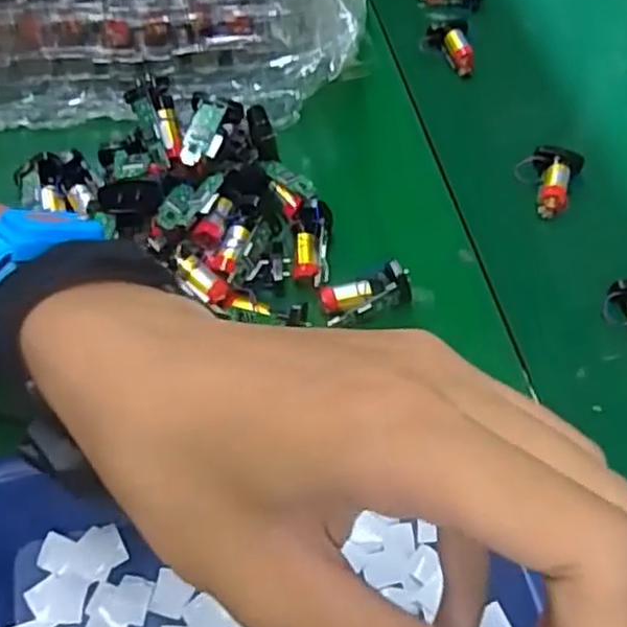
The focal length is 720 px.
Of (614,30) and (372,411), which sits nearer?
(372,411)

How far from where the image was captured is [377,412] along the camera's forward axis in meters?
0.139

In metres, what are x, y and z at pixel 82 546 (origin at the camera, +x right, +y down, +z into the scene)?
(-0.106, 0.106, 0.334)

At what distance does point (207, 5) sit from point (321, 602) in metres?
0.388

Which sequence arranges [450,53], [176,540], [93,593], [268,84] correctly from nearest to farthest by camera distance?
[176,540] < [93,593] < [268,84] < [450,53]

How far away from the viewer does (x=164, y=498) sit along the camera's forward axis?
0.160 meters

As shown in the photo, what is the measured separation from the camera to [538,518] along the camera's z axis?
0.131 metres

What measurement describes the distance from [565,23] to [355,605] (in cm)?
102.3

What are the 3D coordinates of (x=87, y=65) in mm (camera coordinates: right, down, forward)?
(-150, -165, 467)

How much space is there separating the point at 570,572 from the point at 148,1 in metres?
0.418

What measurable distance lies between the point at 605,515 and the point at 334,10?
1.449 ft

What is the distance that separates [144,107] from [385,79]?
203mm

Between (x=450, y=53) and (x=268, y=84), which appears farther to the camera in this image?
(x=450, y=53)

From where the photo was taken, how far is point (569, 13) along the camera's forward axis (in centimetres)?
98.7

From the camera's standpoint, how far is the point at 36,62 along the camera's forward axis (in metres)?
0.460

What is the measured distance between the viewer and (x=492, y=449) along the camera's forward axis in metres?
0.136

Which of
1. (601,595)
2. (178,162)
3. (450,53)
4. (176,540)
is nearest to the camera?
(601,595)

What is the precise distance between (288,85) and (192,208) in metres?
0.138

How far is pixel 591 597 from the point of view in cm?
13.1

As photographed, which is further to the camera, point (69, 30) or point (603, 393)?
point (603, 393)

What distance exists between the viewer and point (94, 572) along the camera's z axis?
1.079 ft

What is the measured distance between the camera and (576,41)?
986mm

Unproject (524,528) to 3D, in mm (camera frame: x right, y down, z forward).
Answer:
(38, 38, 132)
